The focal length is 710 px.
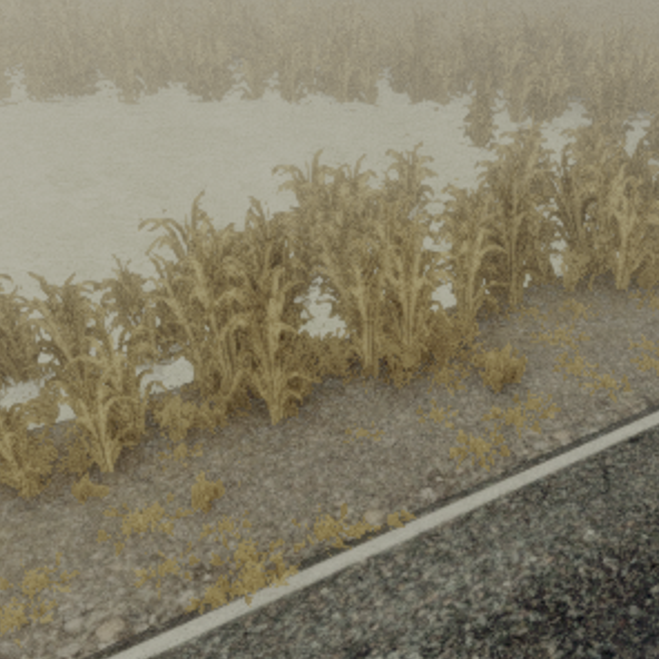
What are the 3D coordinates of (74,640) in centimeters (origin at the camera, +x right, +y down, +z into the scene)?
(-193, 245, 607)

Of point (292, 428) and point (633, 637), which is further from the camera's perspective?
point (292, 428)

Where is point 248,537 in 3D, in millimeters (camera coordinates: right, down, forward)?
(-687, 1925, 6801)

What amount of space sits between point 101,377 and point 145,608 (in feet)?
7.22

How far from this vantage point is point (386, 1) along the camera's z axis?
2772cm

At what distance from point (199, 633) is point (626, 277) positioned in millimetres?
7532

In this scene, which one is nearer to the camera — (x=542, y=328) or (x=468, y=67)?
(x=542, y=328)

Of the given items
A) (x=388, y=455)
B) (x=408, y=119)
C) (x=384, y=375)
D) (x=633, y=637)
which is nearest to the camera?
(x=633, y=637)

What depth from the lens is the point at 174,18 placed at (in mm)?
21405

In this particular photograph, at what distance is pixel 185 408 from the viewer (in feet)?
25.9

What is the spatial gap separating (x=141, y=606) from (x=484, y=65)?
677 inches

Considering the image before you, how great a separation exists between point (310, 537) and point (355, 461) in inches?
44.0

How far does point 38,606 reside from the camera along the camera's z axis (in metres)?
6.40

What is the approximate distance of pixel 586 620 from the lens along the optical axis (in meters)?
5.46

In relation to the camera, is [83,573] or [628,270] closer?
[83,573]

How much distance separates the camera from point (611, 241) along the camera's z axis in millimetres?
10230

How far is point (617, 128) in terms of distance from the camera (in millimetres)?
15870

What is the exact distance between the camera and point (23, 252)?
1342cm

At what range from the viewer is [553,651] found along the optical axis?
17.3ft

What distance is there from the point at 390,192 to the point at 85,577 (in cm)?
795

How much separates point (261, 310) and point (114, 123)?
13306 millimetres

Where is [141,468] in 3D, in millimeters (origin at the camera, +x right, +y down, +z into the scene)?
(-1809, 1413, 7668)

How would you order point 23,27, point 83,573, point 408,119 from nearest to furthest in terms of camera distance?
point 83,573 → point 408,119 → point 23,27
